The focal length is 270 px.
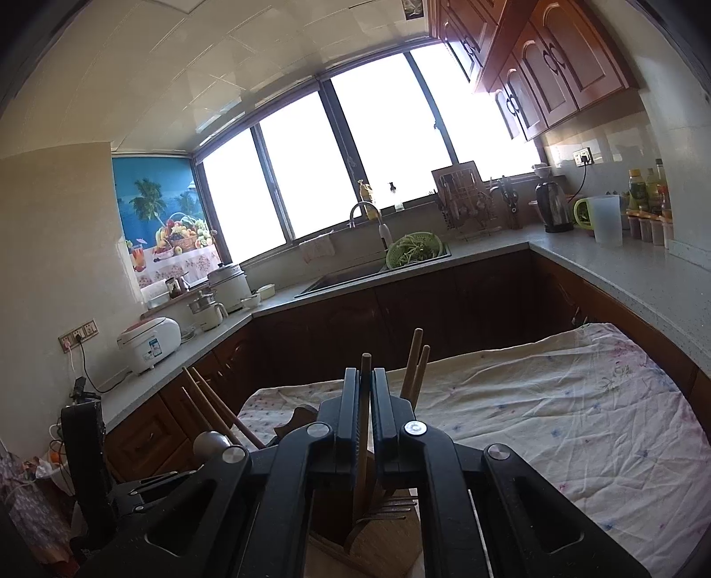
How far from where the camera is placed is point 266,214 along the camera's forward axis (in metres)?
2.016

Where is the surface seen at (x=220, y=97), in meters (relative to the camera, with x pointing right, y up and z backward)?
(-0.996, 1.467, -1.315)

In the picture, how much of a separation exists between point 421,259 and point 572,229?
2.487 ft

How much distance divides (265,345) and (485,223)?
4.591 ft

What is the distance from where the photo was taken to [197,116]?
141.8 centimetres

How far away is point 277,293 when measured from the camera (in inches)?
69.65

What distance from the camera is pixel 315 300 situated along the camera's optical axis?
1298mm

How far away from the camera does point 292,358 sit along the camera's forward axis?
146.2 cm

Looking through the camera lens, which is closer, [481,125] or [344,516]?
[344,516]

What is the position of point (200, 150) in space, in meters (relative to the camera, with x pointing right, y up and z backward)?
(-1.468, 1.409, -1.880)

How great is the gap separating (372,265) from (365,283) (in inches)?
16.85

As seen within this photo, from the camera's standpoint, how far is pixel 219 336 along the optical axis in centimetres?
117.0

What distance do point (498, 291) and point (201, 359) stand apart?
4.370ft

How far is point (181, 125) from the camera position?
139.4 cm

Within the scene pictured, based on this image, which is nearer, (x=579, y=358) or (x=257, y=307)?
(x=579, y=358)

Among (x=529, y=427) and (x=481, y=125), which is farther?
(x=481, y=125)

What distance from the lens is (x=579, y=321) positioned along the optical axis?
614mm
